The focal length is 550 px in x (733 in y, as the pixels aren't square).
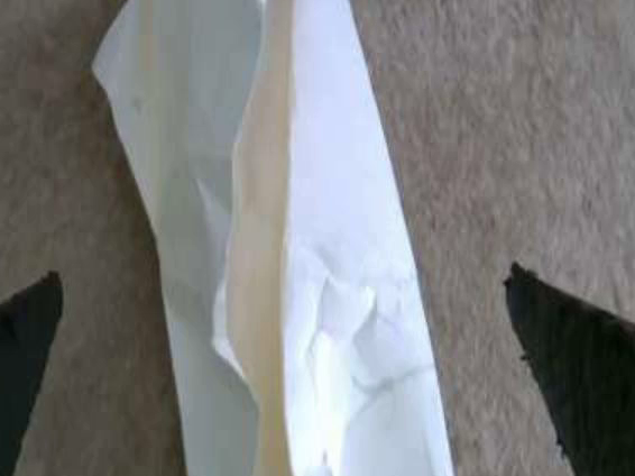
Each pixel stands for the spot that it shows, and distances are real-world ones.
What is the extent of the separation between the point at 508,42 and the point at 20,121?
0.706 ft

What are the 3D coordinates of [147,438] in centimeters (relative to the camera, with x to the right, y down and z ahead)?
(-5.0, 4.4, 15.1)

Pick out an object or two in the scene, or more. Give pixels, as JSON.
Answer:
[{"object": "paper sheet", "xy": [311, 340]}]

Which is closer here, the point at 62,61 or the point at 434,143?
the point at 62,61

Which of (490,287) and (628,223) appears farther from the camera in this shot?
(628,223)

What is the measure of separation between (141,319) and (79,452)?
0.03 meters

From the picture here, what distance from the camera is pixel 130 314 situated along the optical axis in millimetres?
155

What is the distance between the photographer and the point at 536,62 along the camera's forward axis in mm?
279

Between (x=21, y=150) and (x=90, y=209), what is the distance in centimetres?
2.2

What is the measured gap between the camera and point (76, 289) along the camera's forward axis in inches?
5.84

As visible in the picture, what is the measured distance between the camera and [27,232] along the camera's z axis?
144 mm

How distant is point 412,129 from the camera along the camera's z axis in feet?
0.75

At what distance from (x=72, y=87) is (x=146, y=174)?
0.108 ft

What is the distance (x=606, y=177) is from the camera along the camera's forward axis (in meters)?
0.29

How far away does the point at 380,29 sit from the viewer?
22.9cm

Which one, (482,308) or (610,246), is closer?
(482,308)

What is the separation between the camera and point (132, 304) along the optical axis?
156mm

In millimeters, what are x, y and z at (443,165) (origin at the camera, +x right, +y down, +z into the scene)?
(50, -22, 235)
